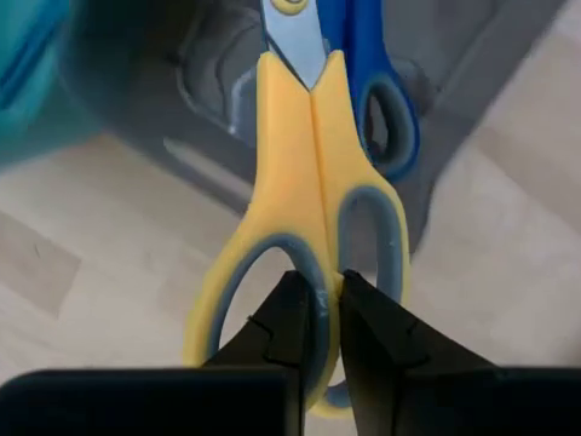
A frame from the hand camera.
> distance from camera to pixel (x=558, y=257)?
20.3 centimetres
> By what amount is pixel (x=465, y=201) deeper than pixel (x=333, y=82)?
10.3 centimetres
> delta depth pixel (x=49, y=49) vs pixel (x=402, y=394)?
14.1 centimetres
> Would pixel (x=46, y=259) be more than 37 centimetres from the camera in this shot? Yes or no?
no
